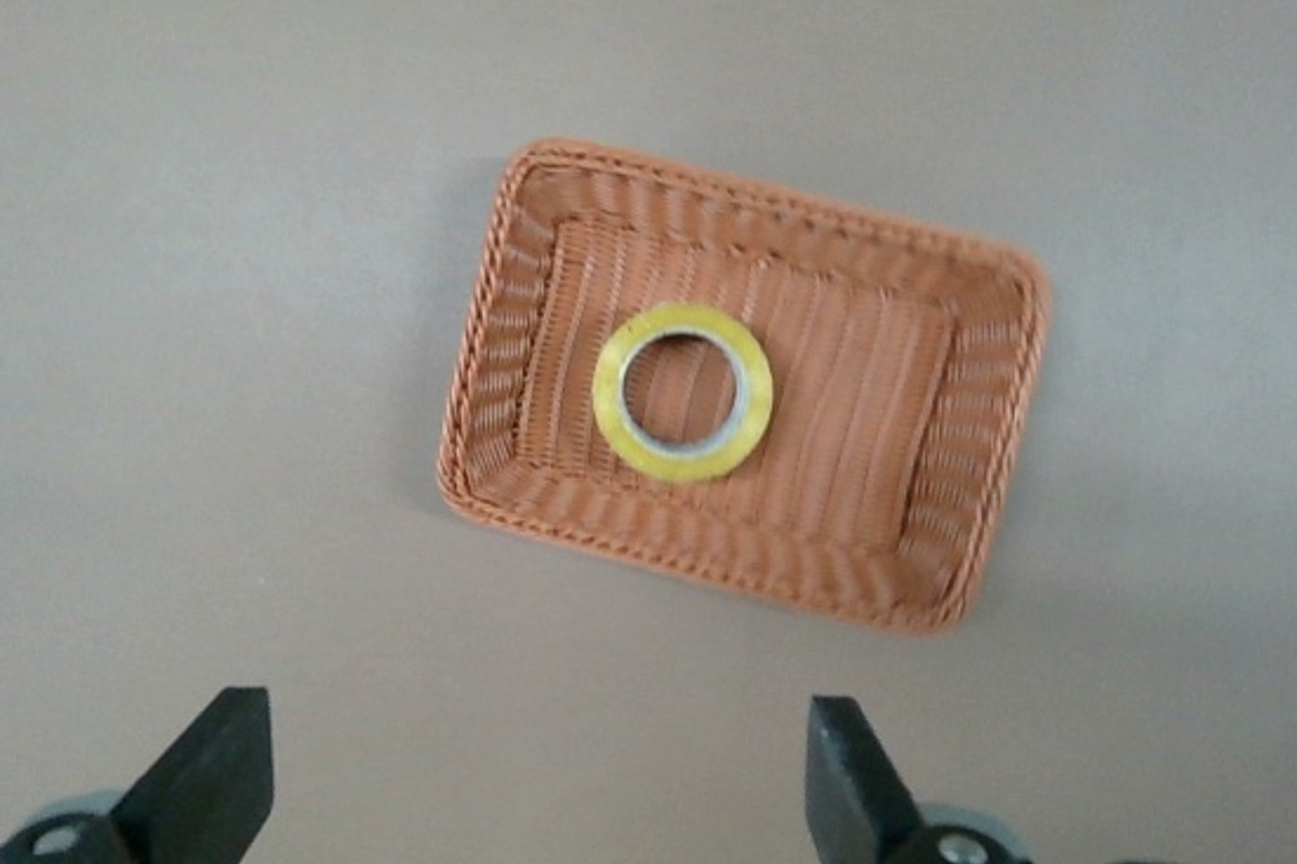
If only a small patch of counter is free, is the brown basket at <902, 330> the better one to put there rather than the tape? no
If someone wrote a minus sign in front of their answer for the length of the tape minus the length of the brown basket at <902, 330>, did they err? no
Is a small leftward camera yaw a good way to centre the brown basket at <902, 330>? no
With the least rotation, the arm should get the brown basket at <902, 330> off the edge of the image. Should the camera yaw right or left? left
